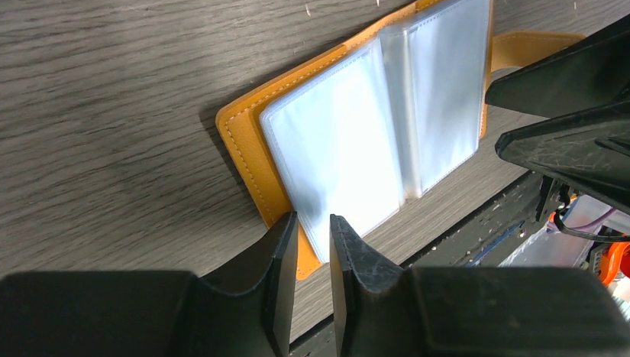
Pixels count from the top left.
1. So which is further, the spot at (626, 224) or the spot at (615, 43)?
The spot at (626, 224) is further.
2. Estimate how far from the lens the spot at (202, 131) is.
Around 0.114 m.
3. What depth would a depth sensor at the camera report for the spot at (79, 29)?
Depth: 0.085 m.
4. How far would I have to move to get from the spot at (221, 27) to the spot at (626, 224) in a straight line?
Roughly 0.791 m.
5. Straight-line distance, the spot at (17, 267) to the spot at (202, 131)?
Best guess: 0.068 m.
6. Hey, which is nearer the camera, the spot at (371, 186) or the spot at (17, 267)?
The spot at (17, 267), I think.
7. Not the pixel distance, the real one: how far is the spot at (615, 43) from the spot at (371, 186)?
Best guess: 0.131 m.
